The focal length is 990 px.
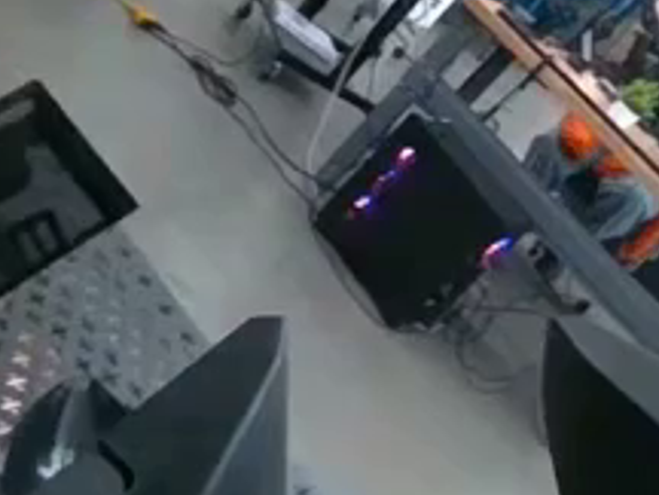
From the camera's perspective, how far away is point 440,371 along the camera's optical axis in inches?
120.63

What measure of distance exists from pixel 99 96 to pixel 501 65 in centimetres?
148.7

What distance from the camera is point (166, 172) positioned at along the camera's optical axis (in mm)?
2784

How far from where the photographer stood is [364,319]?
2968 mm

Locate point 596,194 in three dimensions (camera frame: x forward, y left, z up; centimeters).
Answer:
(330.6, -89.5, 18.3)

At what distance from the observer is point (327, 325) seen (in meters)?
2.80

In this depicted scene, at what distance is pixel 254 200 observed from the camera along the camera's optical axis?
9.917 feet

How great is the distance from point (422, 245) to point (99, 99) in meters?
1.04

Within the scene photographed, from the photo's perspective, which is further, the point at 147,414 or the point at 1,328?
the point at 1,328

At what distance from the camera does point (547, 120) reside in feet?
11.31

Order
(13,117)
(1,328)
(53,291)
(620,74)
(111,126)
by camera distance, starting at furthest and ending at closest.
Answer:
(620,74) → (111,126) → (53,291) → (1,328) → (13,117)

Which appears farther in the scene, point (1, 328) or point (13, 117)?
point (1, 328)

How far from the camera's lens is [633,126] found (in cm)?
308.5

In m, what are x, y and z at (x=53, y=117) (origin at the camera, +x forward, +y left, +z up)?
(0.320, 0.090, 0.042)

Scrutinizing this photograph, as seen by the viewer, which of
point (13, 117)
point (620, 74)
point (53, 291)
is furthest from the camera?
point (620, 74)

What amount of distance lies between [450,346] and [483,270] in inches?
15.12

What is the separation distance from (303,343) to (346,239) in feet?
1.88

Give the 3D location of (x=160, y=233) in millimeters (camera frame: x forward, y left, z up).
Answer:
(2554, 436, 39)

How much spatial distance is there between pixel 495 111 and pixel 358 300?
0.98 metres

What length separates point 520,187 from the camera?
2925mm

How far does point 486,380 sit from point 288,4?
2.04m

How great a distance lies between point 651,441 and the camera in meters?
0.08

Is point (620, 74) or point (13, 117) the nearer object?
point (13, 117)
